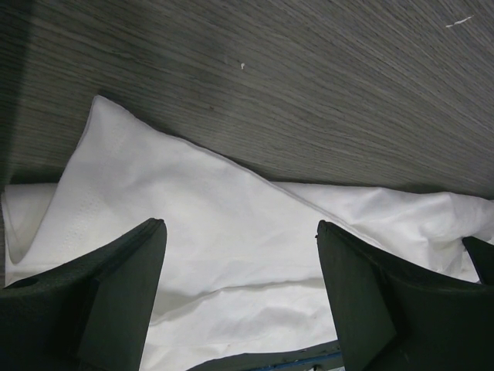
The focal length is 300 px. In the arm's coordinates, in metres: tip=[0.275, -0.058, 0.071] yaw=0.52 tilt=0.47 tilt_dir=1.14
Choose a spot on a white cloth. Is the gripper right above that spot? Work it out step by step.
White cloth: pixel (241, 290)
Where the gripper would land: (207, 167)
Offset right in the image ≈ 0.023 m
Offset up in the image ≈ -0.137 m
Image right, in the arm's axes = (cos(yaw), sin(yaw)) = (cos(0.52), sin(0.52)) = (0.868, 0.497)
Image up, in the arm's axes = (-sin(yaw), cos(yaw)) = (-0.497, 0.868)
Move = offset right × image right + offset up × image up = 0.023 × (0.868, 0.497) + (-0.137) × (-0.497, 0.868) = (0.088, -0.107) m
Goal = tip + move = (0.275, -0.058) + (0.088, -0.107) = (0.363, -0.165) m
Distance to move = √(0.088² + (-0.107)²) = 0.139 m
Lined up (within 0.02 m)? 0.139 ≥ 0.02, so no
